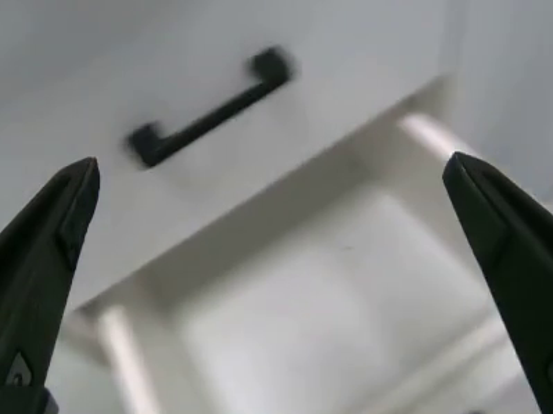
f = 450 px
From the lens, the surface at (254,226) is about 51.6 centimetres away.
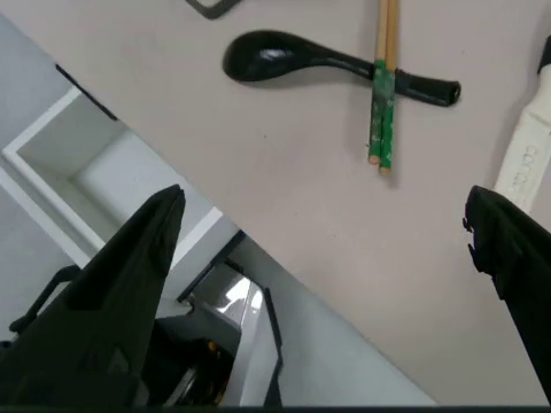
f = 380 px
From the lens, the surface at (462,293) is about 21.4 centimetres away.
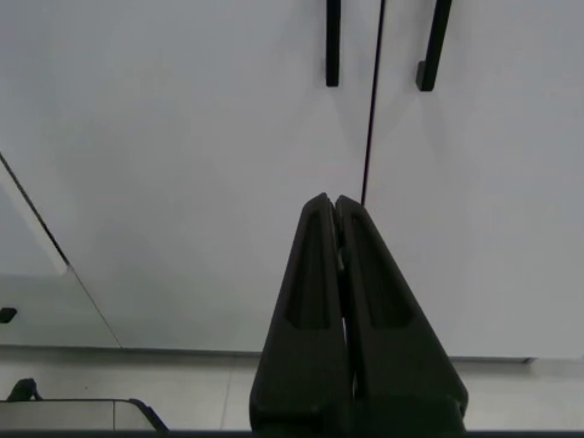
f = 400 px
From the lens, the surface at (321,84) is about 33.1 centimetres away.
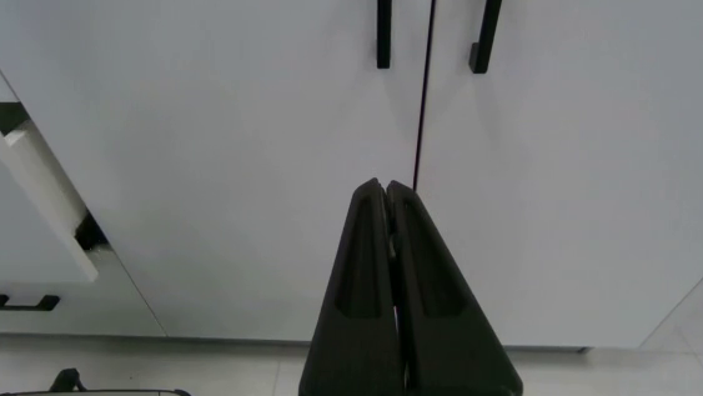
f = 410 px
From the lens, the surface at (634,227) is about 43.6 centimetres away.
